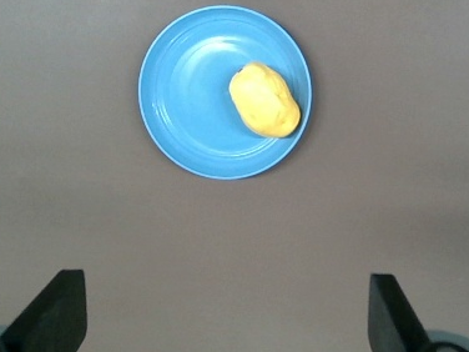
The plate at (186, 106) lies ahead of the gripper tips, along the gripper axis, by 41.2 cm.
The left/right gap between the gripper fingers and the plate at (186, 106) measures 7.7 cm to the left.
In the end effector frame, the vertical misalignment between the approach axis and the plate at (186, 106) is 1.2 cm up.
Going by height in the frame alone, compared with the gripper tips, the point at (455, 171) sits higher.
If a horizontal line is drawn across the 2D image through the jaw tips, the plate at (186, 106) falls above it.
